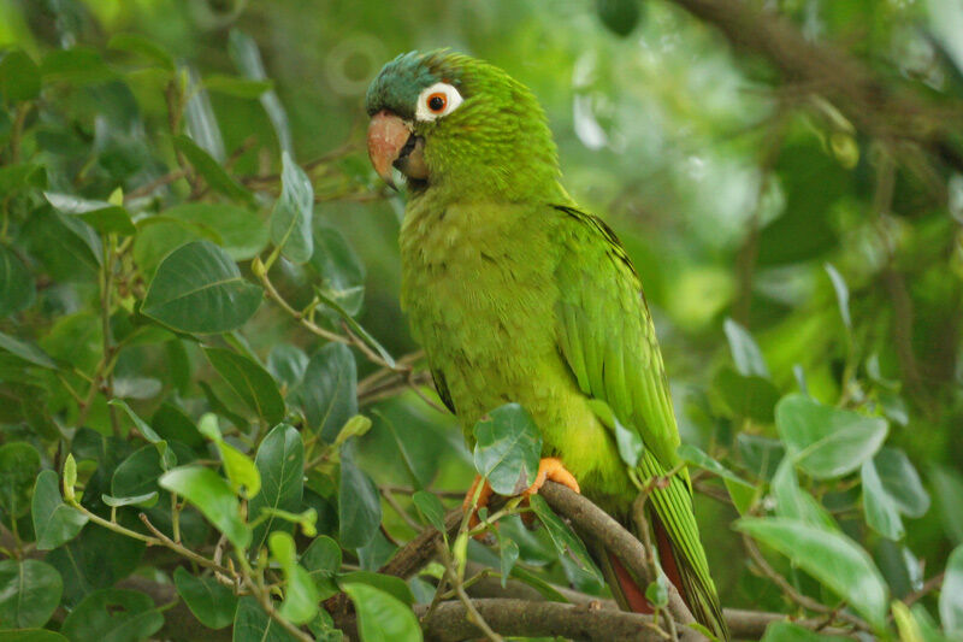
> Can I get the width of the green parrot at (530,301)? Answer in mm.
about 101 millimeters
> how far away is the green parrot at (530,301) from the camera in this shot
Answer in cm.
about 63.5 centimeters
